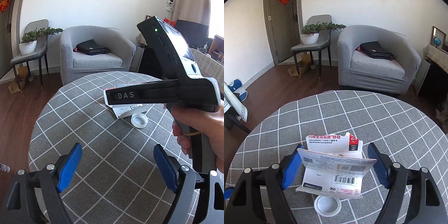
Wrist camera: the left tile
1. The cap seen at (139, 120) and the packet seen at (129, 109): distance?
Options: 1.5cm | 3.2cm | 6.8cm | 0.7cm
3.2cm
2. Width across the cap seen at (139, 120), please.
Options: 6.6cm | 3.3cm
3.3cm
